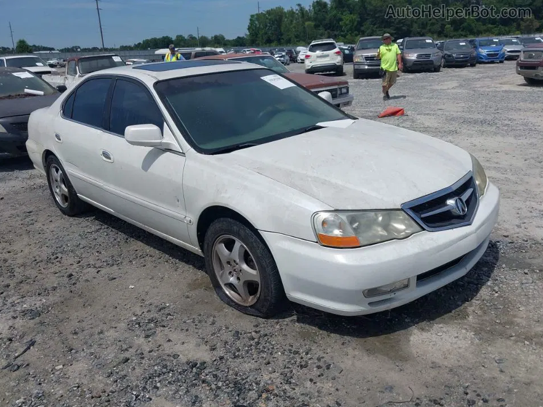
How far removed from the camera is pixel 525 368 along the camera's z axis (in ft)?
9.28

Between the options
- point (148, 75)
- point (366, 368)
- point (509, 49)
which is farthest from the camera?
point (509, 49)

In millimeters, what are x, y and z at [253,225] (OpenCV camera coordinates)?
(-109, 134, 3158)

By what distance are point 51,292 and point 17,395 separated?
4.25 feet

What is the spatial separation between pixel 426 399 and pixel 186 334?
5.01 ft

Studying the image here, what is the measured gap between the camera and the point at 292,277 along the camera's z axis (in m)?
3.07

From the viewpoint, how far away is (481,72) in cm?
2286

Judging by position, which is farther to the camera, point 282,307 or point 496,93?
point 496,93

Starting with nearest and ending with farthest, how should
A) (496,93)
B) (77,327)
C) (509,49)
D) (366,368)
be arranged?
(366,368) → (77,327) → (496,93) → (509,49)

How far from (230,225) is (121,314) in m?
1.08

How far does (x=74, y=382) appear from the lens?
2959 mm

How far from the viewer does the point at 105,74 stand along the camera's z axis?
4818 millimetres

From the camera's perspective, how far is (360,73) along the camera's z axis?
22777 mm

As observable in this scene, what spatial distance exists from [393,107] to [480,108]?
209 centimetres

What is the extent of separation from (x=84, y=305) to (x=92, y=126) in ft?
5.64

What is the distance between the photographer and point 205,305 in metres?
3.71

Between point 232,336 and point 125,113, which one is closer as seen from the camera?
point 232,336

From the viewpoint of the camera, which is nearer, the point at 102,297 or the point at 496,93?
the point at 102,297

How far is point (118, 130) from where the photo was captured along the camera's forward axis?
174 inches

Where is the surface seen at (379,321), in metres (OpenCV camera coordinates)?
(0.69, 0.75, 3.37)

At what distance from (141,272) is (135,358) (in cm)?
126

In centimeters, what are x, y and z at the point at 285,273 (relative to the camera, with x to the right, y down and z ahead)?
(8, 42, 310)

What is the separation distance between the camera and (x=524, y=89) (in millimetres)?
15241
